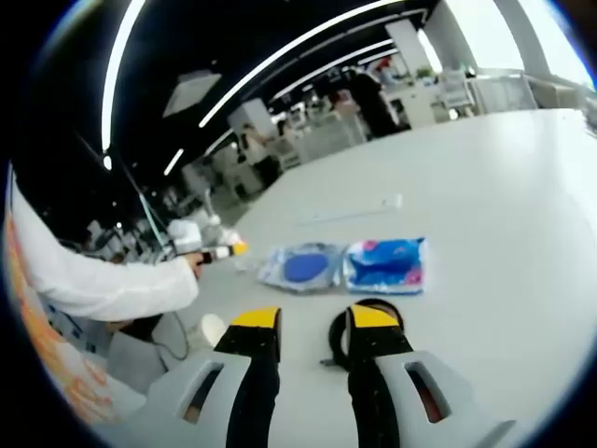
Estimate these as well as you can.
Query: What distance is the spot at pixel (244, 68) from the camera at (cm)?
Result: 304.8cm.
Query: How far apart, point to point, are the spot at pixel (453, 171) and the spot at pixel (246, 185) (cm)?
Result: 454.6cm.
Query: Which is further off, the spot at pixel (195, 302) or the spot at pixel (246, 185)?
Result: The spot at pixel (246, 185).
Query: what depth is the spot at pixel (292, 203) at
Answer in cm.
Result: 75.0cm.
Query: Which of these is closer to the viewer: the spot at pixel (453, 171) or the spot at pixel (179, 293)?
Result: The spot at pixel (179, 293).
